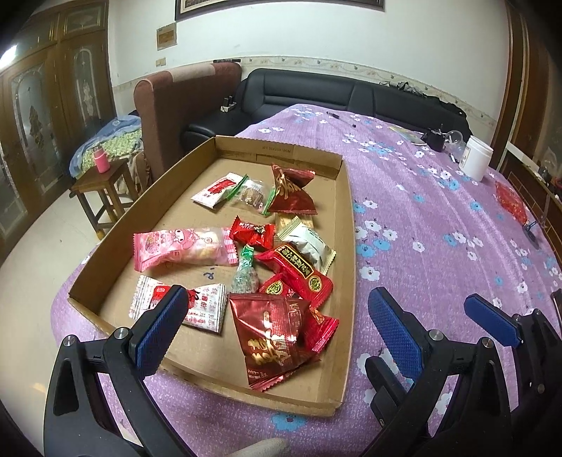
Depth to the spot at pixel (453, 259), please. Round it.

Approximately 21 centimeters.

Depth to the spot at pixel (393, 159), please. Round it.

Approximately 38 centimeters.

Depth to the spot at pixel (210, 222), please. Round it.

Approximately 22 centimeters.

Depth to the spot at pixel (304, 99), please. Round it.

Approximately 135 centimeters.

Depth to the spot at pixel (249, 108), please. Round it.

Approximately 144 centimeters.

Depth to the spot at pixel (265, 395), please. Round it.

Approximately 10 centimeters.

